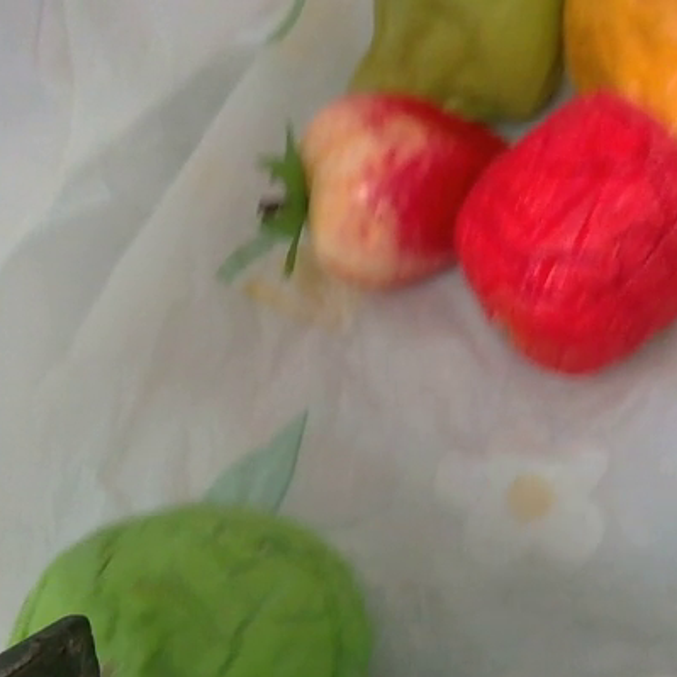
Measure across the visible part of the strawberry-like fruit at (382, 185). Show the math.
True size ≈ 5.5 cm
Edges: (341, 277), (421, 101)
Apparent size = √((421 - 341)² + (277 - 101)²) = 193 px
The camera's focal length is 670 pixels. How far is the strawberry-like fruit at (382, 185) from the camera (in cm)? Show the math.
Distance from the camera = focal length × true size / apparent size = 670 × 5.5 / 193 = 19.1 cm
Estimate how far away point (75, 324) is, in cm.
25.3
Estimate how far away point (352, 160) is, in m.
0.182
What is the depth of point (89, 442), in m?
0.220
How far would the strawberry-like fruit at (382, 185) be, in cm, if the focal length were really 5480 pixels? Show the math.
Distance from the camera = focal length × true size / apparent size = 5480 × 5.5 / 193 = 156.2 cm
